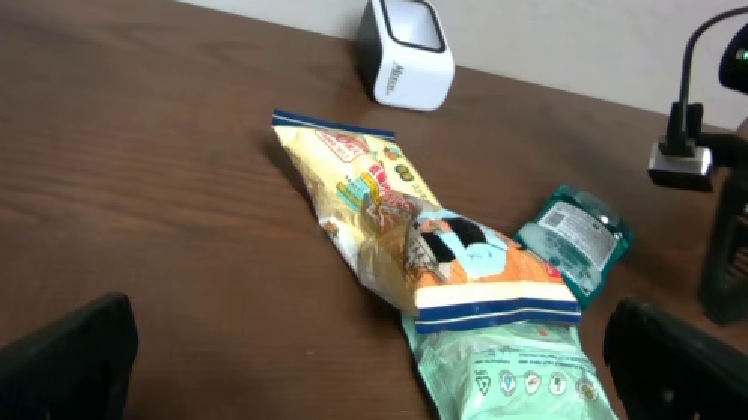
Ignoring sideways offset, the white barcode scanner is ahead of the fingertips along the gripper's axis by 407 mm.
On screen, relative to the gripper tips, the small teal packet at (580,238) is higher.
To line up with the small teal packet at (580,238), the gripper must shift right.
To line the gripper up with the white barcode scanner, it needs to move 37 mm to the right.
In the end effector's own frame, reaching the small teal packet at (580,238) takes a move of 165 mm to the right, 156 mm down and 239 mm forward.
